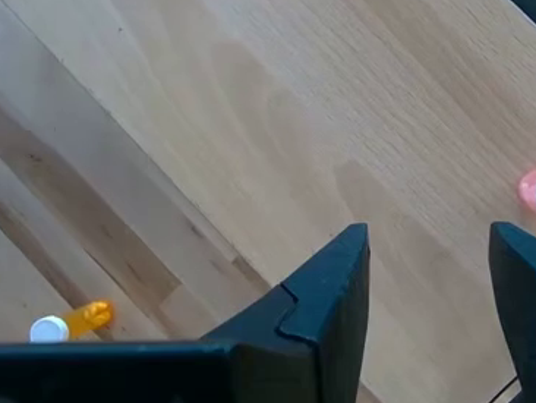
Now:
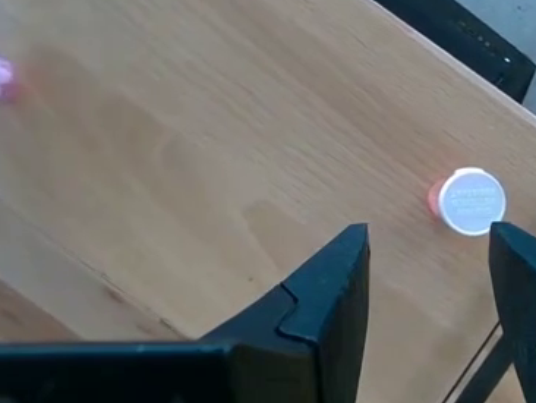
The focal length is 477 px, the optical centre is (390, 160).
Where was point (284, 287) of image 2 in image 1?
on the gripper
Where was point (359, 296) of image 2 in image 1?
on the gripper
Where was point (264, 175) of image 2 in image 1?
[359, 136]
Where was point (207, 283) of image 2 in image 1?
[290, 232]
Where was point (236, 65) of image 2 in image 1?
[348, 24]
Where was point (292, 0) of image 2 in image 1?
out of view
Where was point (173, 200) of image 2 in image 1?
[270, 147]
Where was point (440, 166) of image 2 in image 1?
out of view
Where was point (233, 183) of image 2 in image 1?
[328, 140]
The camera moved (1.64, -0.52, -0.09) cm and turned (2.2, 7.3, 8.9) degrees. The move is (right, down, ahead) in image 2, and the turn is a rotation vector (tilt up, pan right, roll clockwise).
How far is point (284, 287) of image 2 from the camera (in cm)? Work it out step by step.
Match in image 1: it moves with the camera, so can't triangulate
Depth by eye ≈ 7.3 cm
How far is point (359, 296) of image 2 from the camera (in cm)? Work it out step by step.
Match in image 1: it moves with the camera, so can't triangulate
Depth by eye ≈ 8.7 cm
